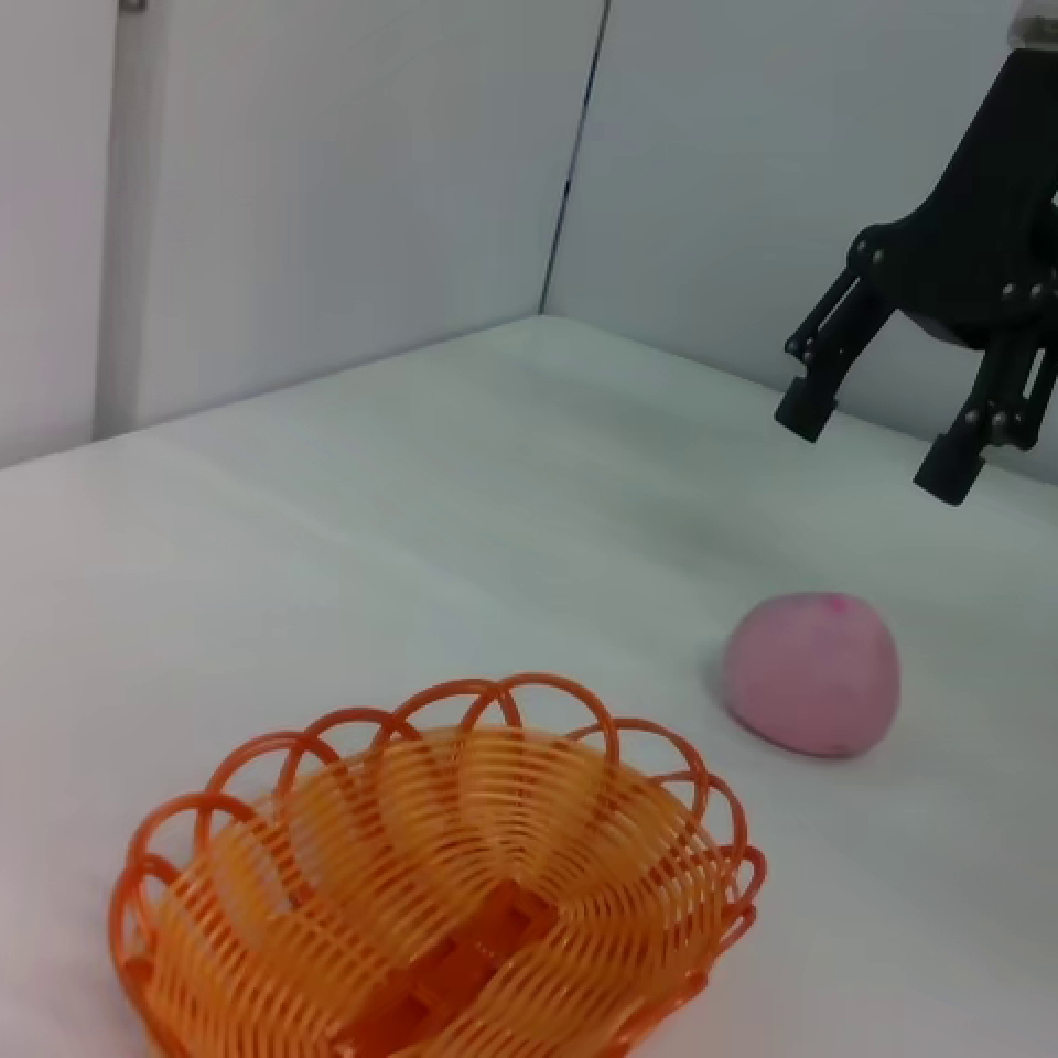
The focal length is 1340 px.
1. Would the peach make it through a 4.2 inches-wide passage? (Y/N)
Y
